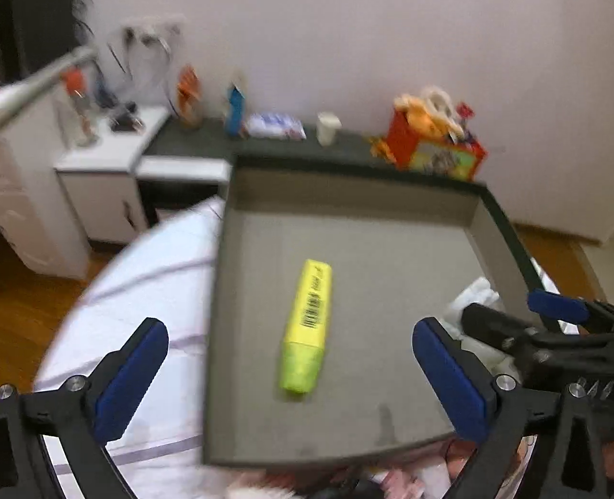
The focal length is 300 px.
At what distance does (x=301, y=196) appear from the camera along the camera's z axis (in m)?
0.279

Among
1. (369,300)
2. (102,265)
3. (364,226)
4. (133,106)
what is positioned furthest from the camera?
(102,265)

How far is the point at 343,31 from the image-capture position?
77.4 cm

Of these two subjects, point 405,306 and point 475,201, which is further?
point 475,201

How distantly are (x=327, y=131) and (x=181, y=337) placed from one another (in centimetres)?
89.2

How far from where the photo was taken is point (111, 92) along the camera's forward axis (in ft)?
2.719

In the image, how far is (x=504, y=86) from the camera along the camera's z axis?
883 millimetres

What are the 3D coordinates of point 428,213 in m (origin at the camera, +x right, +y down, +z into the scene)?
(0.137, -0.039, 0.310)

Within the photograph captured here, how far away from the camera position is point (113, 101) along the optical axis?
0.845m

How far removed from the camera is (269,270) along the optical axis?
24.1cm

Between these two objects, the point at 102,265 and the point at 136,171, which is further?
the point at 102,265

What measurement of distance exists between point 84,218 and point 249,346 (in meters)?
1.003

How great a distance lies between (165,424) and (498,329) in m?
0.202

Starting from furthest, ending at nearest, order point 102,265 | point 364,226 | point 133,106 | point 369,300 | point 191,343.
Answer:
point 102,265 → point 133,106 → point 364,226 → point 369,300 → point 191,343

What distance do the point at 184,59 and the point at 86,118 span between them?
0.392 meters

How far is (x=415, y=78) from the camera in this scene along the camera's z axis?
2.964 feet

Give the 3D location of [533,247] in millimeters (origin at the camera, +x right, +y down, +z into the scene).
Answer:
(1515, 6, 1543)

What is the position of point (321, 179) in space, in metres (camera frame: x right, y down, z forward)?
(0.014, -0.065, 0.270)

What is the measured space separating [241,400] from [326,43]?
1.011 metres

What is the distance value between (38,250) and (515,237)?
1272 millimetres

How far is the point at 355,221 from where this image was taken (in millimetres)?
294

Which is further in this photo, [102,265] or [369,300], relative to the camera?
[102,265]

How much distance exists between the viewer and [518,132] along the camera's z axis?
1.049m
